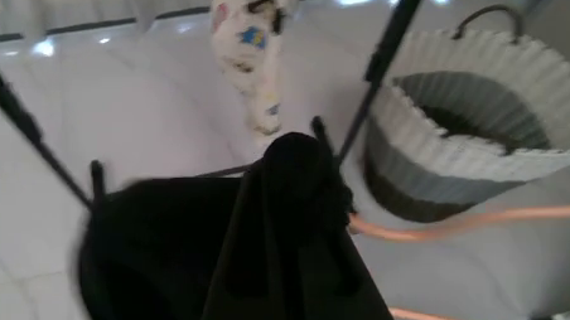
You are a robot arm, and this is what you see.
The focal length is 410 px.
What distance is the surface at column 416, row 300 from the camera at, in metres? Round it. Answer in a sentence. The surface at column 416, row 300 is at a depth of 1.2 metres.
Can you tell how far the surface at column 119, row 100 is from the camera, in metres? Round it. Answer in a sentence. The range from the camera to the surface at column 119, row 100 is 1.4 metres.
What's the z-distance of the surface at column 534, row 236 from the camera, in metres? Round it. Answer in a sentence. Measured from the camera, the surface at column 534, row 236 is 1.3 metres away.
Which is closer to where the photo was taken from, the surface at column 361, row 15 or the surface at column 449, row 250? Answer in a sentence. In the depth comparison of the surface at column 361, row 15 and the surface at column 449, row 250, the closer one is the surface at column 449, row 250.
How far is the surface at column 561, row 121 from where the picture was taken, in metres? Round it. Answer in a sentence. The surface at column 561, row 121 has a depth from the camera of 1.0 metres.
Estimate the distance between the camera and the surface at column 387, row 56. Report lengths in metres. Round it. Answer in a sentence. The distance from the camera to the surface at column 387, row 56 is 0.9 metres.
